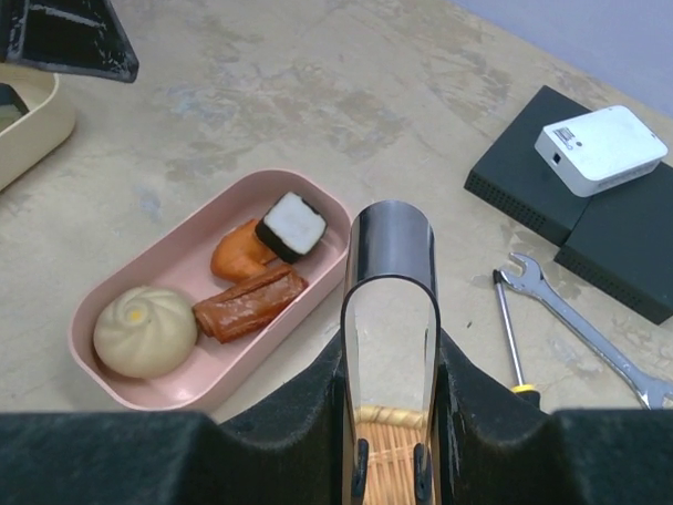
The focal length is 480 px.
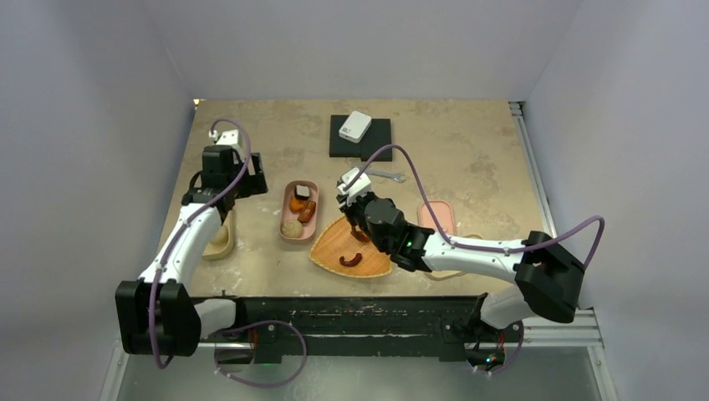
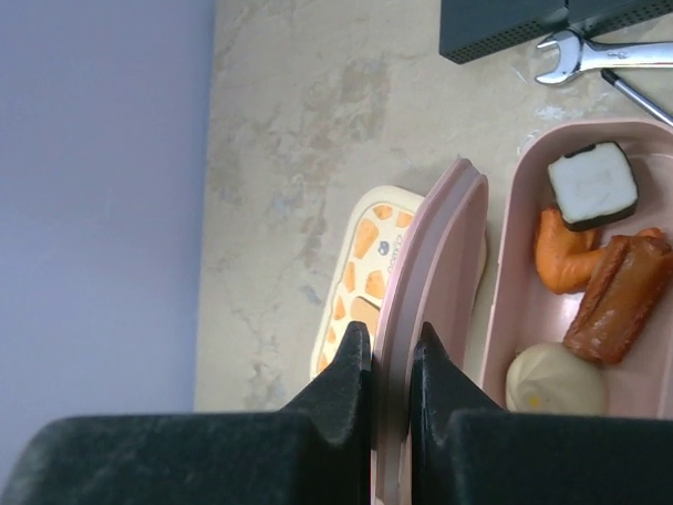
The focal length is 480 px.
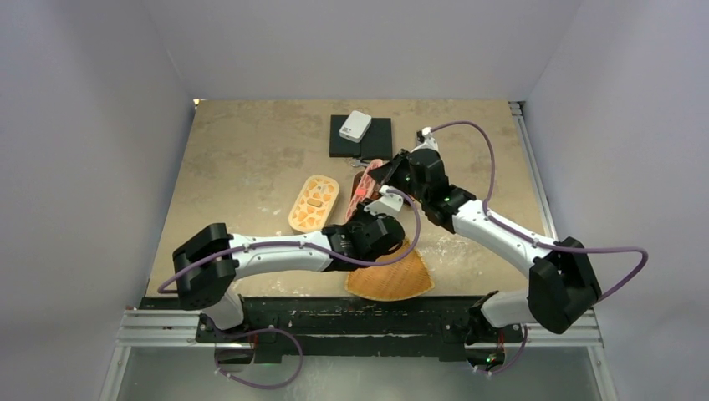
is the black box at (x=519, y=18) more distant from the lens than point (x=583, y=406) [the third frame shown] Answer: yes
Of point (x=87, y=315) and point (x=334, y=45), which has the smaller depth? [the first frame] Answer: Going with point (x=87, y=315).
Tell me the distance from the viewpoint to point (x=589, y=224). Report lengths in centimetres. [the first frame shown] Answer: 37.9 centimeters.
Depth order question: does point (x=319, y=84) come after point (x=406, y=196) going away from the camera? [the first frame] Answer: yes
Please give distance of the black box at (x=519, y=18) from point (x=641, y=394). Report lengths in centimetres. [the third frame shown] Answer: roughly 23.7 centimeters
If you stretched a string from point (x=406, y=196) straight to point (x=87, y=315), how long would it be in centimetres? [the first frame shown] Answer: Straight line: 25.2 centimeters.
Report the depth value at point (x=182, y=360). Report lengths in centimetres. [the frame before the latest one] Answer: Looks like 73.8 centimeters.
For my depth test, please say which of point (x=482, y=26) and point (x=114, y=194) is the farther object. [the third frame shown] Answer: Point (x=114, y=194) is deeper.
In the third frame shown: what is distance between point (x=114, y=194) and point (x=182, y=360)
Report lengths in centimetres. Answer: Around 25.2 centimeters.
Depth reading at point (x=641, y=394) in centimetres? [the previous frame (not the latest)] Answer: About 23.6 centimeters from the camera.
